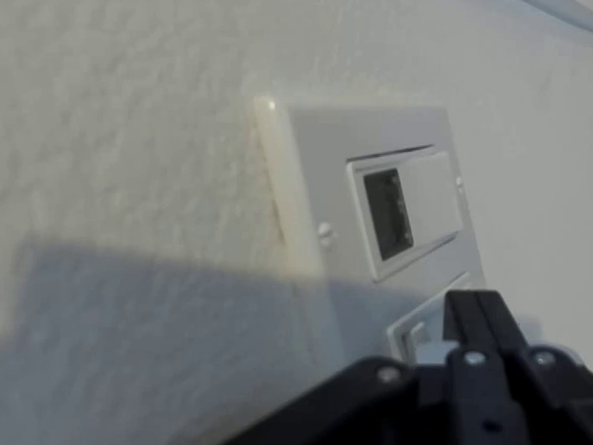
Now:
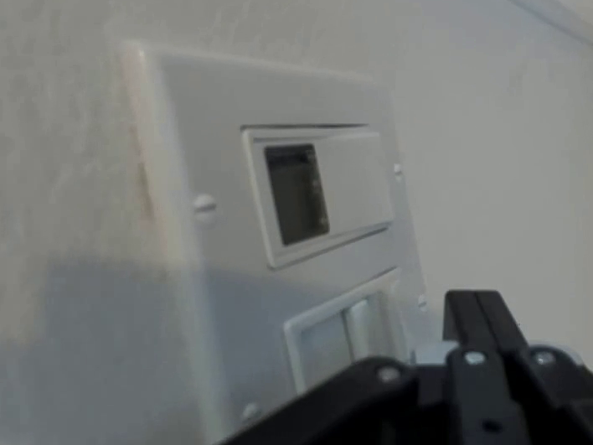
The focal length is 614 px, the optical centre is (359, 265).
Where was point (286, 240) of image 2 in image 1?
[384, 256]
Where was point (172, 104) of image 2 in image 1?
[297, 147]
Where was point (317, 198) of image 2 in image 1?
[402, 216]
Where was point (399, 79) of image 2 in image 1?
[452, 97]
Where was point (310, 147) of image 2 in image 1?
[394, 171]
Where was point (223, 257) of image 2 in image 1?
[340, 275]
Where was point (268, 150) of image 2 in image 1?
[365, 178]
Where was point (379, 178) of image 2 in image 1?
[448, 193]
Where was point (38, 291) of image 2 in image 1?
[215, 314]
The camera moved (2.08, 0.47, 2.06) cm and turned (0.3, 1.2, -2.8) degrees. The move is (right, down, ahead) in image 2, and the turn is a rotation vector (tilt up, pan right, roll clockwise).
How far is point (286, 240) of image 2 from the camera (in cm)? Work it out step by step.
In image 1: (384, 256)
Lens distortion: small
Without the rotation = (384, 256) rotated by (-0.3, -1.2, 2.8) degrees = (371, 260)
Shift in x = 371 − 286 = 85 px
Pixels from centre = 371 − 359 = 12 px
Depth = (focal length × move right − pixels from centre × move ahead) / shift = (614 × 2.08 − 12 × 2.06) / 85 = (1277.12 − 24.72) / 85 = 1252.4 / 85 = 14.7 cm
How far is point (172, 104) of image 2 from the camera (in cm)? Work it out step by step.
In image 1: (297, 147)
Lens distortion: small
Without the rotation = (297, 147) rotated by (-0.3, -1.2, 2.8) degrees = (290, 147)
Shift in x = 290 − 172 = 118 px
Pixels from centre = 290 − 359 = -69 px
Depth = (focal length × move right − pixels from centre × move ahead) / shift = (614 × 2.08 − (-69) × 2.06) / 118 = (1277.12 − (-142.14)) / 118 = 1419.26 / 118 = 12.0 cm
